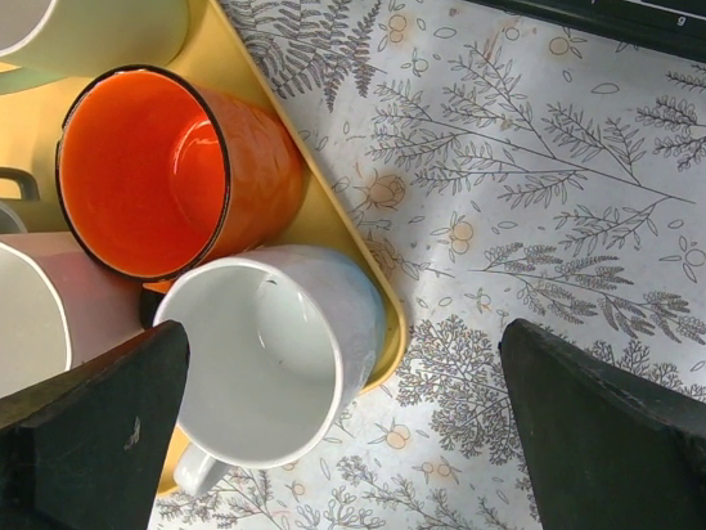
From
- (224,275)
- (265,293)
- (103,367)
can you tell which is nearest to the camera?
(103,367)

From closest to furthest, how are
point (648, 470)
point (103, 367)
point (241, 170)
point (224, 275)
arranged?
point (648, 470), point (103, 367), point (241, 170), point (224, 275)

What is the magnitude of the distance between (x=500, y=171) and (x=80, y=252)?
200 mm

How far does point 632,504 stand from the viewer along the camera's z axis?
0.08m

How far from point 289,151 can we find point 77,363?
14.1 centimetres

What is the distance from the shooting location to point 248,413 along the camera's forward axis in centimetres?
25.9

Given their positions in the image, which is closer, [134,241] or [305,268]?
[305,268]

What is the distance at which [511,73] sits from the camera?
0.873 feet

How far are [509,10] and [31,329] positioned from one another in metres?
0.26

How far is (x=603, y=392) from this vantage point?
0.306ft

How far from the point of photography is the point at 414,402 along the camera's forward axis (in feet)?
0.99

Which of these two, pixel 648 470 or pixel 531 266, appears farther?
pixel 531 266

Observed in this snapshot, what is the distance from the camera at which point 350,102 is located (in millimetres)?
290

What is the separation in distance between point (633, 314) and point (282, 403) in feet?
0.57

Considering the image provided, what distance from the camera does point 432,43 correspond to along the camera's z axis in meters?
0.27

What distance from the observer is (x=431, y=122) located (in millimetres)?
280

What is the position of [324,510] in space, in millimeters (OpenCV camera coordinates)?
(-17, 144, 326)

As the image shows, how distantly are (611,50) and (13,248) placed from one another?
0.891 ft

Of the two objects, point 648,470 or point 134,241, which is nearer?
point 648,470

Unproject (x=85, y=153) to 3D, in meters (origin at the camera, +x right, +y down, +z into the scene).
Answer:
(-0.120, -0.050, 0.248)

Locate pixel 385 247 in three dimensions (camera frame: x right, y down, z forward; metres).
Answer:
(0.017, -0.009, 0.295)

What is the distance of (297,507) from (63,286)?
194 millimetres

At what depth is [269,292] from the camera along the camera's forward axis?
1.001 feet
